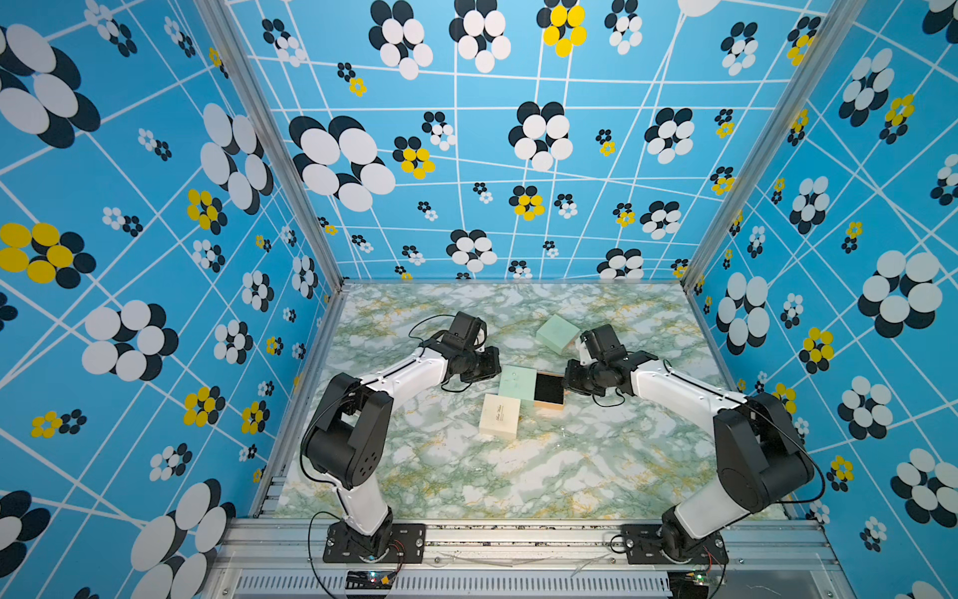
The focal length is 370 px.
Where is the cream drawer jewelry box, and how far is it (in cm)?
(499, 415), 89.4 cm
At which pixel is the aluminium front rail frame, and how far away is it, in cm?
(272, 558), 74.2 cm
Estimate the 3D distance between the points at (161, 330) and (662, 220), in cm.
120.3
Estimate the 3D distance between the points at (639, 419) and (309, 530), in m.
0.78
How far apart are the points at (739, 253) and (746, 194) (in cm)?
15.5
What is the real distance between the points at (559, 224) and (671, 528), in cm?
79.6
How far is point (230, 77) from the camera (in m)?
0.76
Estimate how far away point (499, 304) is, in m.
1.17
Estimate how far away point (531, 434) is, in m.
0.90
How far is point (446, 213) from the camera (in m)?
1.08
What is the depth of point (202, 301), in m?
0.70
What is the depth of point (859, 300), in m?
0.70
